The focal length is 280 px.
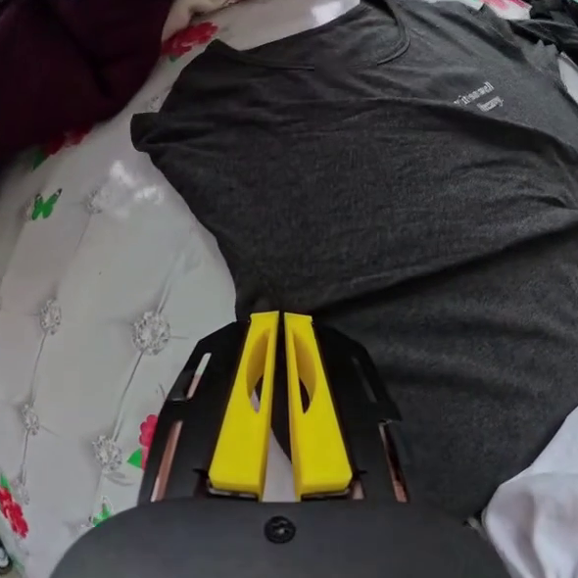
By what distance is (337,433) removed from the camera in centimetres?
6.8

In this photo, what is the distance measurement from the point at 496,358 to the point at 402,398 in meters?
0.08

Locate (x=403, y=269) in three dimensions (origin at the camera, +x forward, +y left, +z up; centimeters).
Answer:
(17.7, -7.7, 1.4)

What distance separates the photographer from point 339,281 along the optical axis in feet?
0.58

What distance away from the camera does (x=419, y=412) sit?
165 mm

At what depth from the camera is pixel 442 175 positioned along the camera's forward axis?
0.623 feet

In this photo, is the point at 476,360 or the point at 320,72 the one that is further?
the point at 320,72

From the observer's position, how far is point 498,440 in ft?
0.51

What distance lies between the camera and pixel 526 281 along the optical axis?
0.17 metres

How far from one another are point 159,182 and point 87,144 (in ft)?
0.44

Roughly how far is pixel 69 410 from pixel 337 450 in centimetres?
25.7

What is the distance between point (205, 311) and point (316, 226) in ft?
0.33

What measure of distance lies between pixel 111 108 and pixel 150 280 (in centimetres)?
21.2

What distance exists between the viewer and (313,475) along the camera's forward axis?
0.06 m

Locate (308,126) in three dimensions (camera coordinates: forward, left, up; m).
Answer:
(0.205, -0.016, 0.132)

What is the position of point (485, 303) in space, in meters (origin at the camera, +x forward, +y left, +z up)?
(0.173, -0.144, -0.007)

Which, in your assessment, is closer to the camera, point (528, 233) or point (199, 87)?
point (528, 233)

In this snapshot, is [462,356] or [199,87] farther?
[199,87]

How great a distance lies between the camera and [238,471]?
57 millimetres

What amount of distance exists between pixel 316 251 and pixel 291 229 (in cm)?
2.3

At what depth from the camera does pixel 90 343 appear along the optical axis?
0.646 feet
